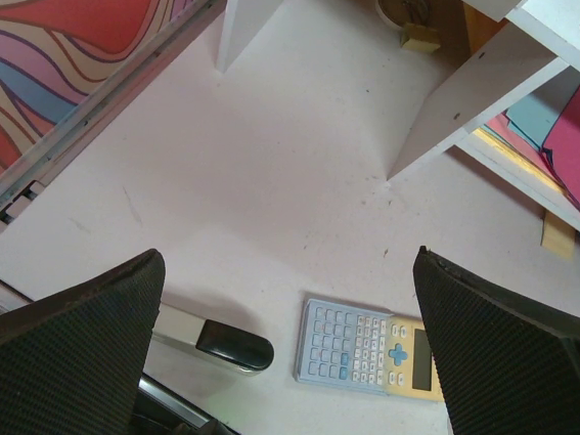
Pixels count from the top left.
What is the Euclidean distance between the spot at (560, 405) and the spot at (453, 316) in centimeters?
4.4
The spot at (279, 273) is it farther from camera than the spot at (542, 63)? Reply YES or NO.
YES.
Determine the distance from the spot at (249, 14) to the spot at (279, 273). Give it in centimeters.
27.8
